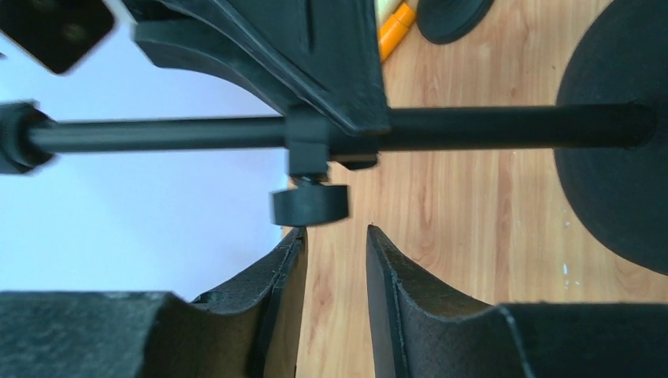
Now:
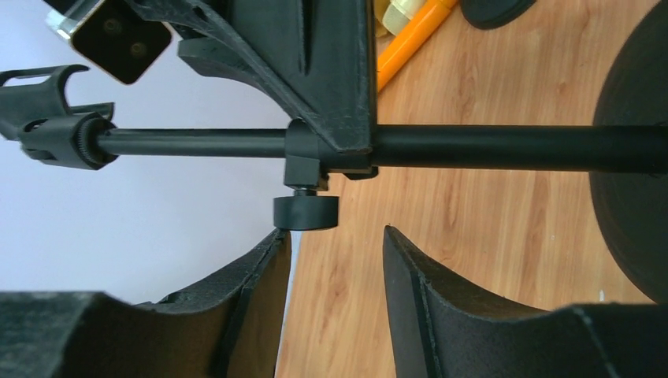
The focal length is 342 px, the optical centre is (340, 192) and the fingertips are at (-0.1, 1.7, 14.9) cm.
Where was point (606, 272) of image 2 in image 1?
[567, 249]
